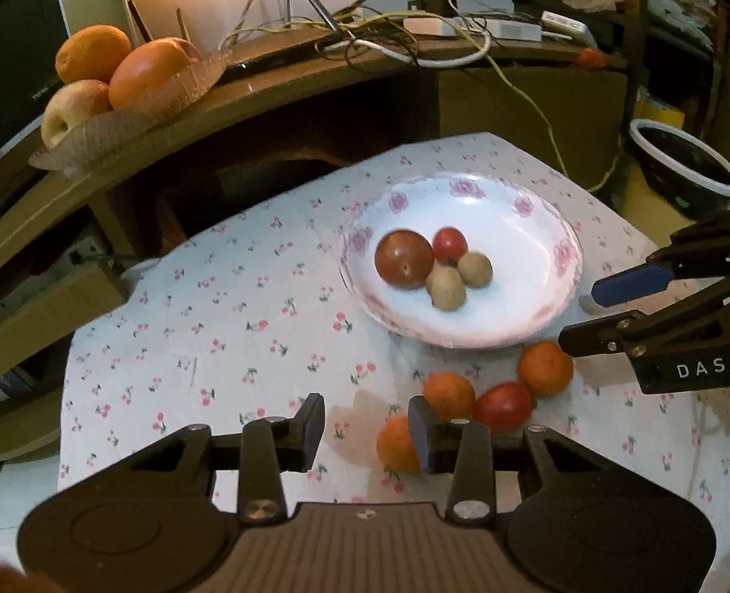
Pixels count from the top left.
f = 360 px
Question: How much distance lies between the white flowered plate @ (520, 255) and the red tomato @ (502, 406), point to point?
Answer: 13.6 cm

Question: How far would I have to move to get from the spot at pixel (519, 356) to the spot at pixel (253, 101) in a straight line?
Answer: 31.2 cm

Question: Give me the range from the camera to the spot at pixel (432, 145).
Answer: 39.8 cm

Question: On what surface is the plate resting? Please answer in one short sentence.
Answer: The plate is resting on a table covered with a white cloth printed with small red cherries.

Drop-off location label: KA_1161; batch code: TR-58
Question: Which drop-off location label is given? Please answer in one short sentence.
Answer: The drop-off location label is KA_1161.

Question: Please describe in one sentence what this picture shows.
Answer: The picture shows black gripper jaws in front of a table that holds a plate and several round red, orange and tan items, with a cluttered shelf behind it.

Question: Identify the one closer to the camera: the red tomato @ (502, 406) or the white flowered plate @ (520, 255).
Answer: The red tomato

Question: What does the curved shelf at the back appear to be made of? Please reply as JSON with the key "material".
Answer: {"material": "wood"}

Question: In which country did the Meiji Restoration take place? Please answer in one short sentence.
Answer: The Meiji Restoration took place in Japan.

